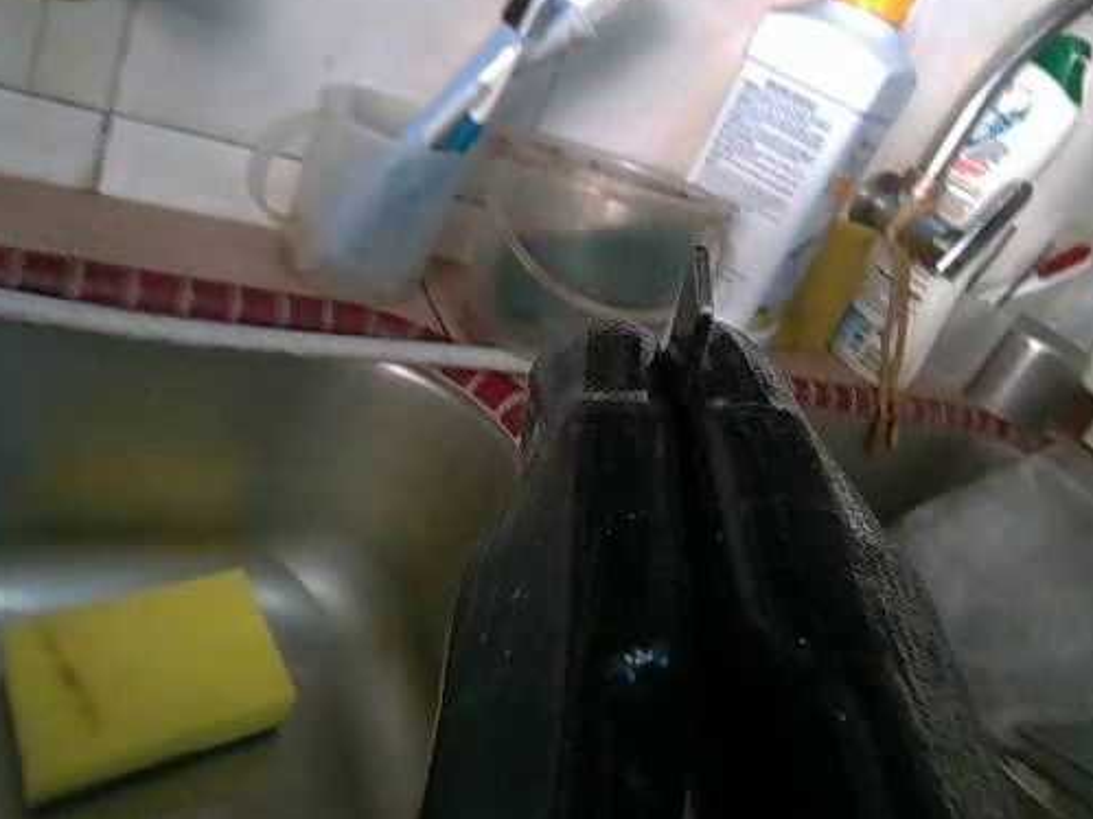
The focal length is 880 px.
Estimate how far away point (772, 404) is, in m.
0.08
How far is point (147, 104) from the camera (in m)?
0.38
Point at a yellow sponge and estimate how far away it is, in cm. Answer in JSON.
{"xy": [147, 677], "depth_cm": 34.3}
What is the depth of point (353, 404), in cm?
38.1
